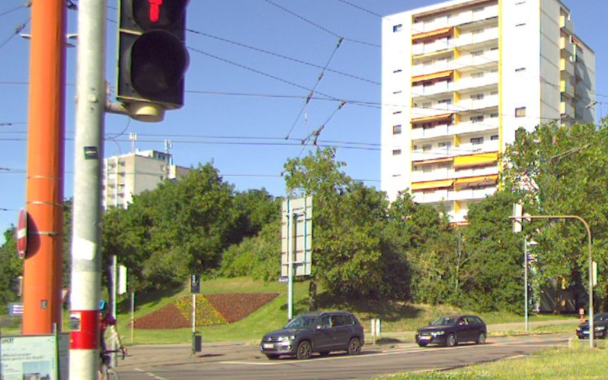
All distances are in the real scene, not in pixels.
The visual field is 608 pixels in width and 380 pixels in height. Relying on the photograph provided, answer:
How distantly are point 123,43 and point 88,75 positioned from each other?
21 cm

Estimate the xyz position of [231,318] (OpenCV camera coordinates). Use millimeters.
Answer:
(-4902, 8524, 52671)

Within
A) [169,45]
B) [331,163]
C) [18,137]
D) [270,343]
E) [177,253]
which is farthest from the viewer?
[177,253]

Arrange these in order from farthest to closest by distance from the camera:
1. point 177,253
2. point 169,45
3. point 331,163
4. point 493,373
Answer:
1. point 177,253
2. point 331,163
3. point 493,373
4. point 169,45

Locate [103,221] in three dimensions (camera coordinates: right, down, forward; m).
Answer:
(-14.60, 2.41, 59.53)

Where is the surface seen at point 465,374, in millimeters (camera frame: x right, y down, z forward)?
(3484, 3849, 15783)

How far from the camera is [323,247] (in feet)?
172

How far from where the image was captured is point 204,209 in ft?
216

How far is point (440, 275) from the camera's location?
6033 cm

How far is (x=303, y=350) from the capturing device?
1043 inches

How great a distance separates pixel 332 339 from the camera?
90.9 feet

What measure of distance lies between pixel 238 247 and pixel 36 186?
5548 cm

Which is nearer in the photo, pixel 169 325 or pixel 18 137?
pixel 18 137

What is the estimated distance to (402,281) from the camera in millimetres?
58859

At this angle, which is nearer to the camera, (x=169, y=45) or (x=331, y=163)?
(x=169, y=45)

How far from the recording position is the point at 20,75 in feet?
33.1

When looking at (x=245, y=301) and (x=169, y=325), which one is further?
(x=245, y=301)

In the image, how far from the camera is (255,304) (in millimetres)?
55707

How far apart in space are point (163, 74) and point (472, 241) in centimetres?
6629

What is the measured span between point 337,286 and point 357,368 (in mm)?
38628

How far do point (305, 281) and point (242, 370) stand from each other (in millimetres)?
39993

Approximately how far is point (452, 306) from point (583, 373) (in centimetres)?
4582

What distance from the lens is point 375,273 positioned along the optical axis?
5237cm
